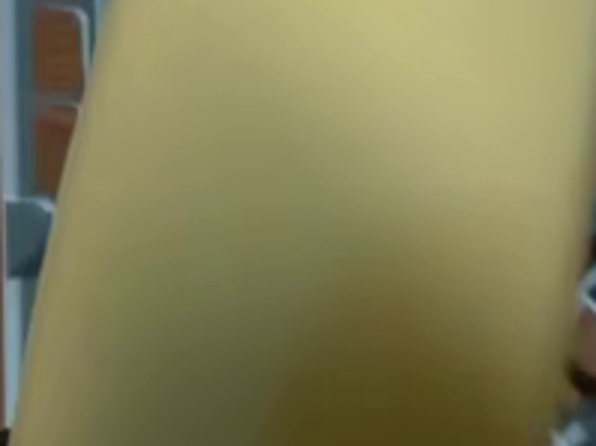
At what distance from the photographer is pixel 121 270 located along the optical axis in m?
0.066

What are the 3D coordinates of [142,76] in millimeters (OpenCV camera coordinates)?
(-11, -10, 68)

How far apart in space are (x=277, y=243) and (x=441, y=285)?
1.1cm

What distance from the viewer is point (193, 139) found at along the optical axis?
6.7 cm

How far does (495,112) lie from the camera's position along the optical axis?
6.9cm

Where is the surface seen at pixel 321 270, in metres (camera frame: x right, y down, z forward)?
(0.001, 0.003, 0.066)

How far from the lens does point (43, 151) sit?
14.64 inches

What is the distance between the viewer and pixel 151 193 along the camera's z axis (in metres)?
0.066

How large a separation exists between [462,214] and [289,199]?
0.038ft

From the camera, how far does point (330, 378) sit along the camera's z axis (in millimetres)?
66

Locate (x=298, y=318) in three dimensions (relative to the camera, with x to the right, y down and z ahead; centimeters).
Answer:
(0.0, 0.6, 6.6)

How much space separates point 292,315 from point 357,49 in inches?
0.74

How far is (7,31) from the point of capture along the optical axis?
1.184 feet

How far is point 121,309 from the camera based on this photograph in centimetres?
6.5

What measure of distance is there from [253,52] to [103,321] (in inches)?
0.83

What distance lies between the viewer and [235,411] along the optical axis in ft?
0.212
